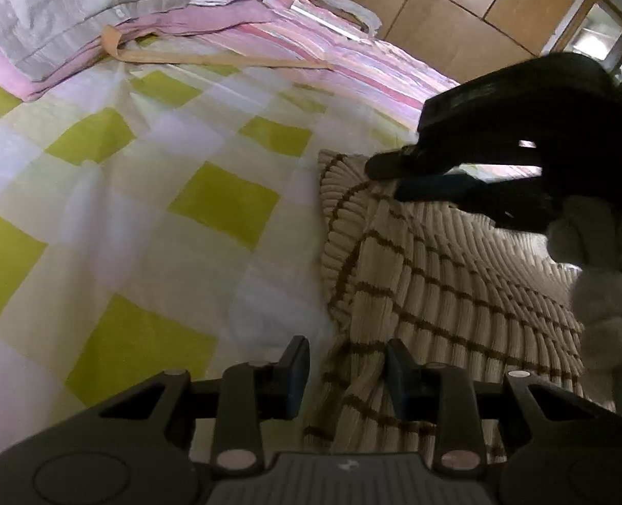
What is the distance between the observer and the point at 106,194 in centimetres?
19.5

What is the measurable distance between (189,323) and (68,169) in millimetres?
126

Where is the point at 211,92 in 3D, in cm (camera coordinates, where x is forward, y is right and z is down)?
(33.3, -9.6, -15.1)

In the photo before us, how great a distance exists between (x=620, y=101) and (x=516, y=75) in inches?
1.43

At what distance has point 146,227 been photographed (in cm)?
19.3

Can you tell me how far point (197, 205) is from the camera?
0.217 meters

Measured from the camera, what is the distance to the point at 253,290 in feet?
0.640

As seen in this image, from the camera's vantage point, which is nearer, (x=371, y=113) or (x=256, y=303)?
(x=256, y=303)

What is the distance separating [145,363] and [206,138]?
0.180 m

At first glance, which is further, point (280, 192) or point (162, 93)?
point (162, 93)

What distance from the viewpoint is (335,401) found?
15.6 cm

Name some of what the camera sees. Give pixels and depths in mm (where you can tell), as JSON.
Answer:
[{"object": "sweater", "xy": [447, 287]}, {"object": "check sheet", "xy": [114, 189], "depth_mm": 199}, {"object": "tan strap", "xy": [216, 59], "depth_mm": 415}]

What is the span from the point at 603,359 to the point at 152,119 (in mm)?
306

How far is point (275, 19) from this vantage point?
2.306ft

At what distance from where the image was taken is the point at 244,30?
0.596m

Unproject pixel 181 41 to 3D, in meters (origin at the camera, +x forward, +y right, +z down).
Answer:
(0.418, -0.172, -0.269)

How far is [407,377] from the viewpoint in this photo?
101 millimetres

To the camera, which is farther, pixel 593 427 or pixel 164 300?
pixel 164 300
